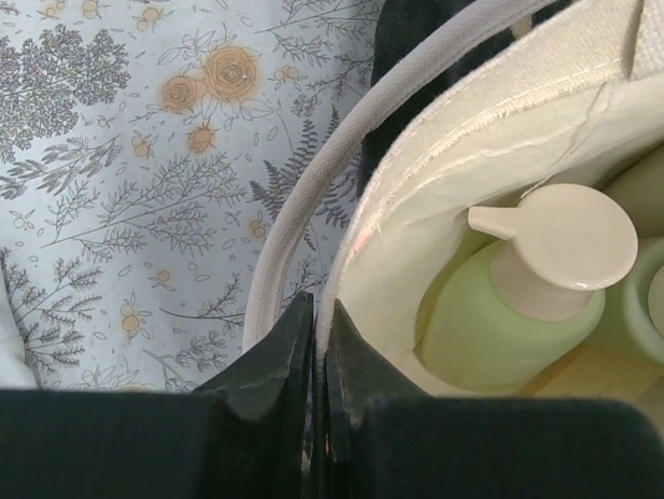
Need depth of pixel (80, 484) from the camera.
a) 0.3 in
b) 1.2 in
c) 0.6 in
b) 1.2 in

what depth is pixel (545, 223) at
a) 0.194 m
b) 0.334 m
a) 0.194 m

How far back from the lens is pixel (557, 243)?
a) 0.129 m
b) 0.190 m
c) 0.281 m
b) 0.190 m

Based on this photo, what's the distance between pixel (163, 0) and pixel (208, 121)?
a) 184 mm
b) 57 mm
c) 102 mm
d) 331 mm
c) 102 mm

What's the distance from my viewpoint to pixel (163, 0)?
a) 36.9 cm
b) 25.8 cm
a) 36.9 cm

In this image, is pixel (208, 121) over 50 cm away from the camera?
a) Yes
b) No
b) No

